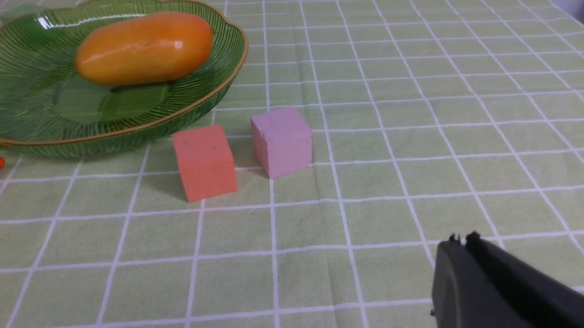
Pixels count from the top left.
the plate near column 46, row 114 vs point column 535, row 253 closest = point column 535, row 253
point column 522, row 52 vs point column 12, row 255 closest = point column 12, row 255
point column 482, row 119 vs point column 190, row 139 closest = point column 190, row 139
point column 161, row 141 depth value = 339 millimetres
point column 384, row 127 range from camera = 351 millimetres
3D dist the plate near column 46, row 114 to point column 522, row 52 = 471 millimetres
